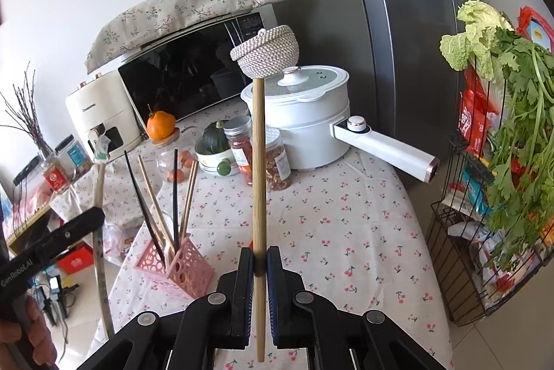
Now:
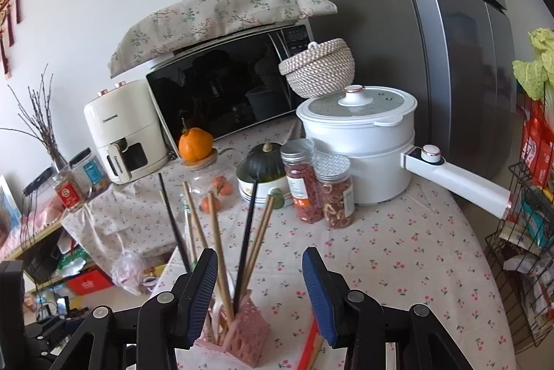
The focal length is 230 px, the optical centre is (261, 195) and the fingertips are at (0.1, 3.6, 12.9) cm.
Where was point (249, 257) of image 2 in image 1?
[186, 206]
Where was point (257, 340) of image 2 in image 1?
[201, 278]
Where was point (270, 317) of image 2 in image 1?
[215, 262]
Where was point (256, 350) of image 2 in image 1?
[201, 287]
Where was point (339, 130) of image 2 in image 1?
[274, 107]
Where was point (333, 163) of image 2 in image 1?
[266, 134]
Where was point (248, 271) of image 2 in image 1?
[186, 216]
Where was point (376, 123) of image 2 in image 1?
[299, 100]
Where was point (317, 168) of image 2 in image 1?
[253, 139]
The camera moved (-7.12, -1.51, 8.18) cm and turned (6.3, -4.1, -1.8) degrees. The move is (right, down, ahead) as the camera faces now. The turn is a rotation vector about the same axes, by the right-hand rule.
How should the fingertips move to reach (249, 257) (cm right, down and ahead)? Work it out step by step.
Match in image 1: (186, 206)
Lens distortion: too large to triangulate
Depth by eye ~ 21.7 cm
Right of the camera = (x - centre x) * depth / focal length = (249 - 261) * 21.7 / 230 = -1.1 cm
Down from the camera = (y - centre y) * depth / focal length = (257 - 195) * 21.7 / 230 = 5.8 cm
Offset = (right, down, depth) - fingertips = (-1.1, 5.8, 21.7) - (0.1, 3.6, 12.9) = (-1.2, 2.2, 8.8) cm
Would closing now pinch that exact spot? no
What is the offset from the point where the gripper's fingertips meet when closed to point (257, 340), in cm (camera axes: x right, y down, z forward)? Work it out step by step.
Match in image 1: (201, 278)
Lens distortion: too large to triangulate
Depth by eye ~ 24.5 cm
Right of the camera ~ -0.5 cm
Down from the camera ~ 17.9 cm
Offset = (right, down, depth) - fingertips = (-0.5, 17.9, 24.5) - (0.1, 3.6, 12.9) = (-0.6, 14.3, 11.6) cm
Would closing now pinch that exact spot? no
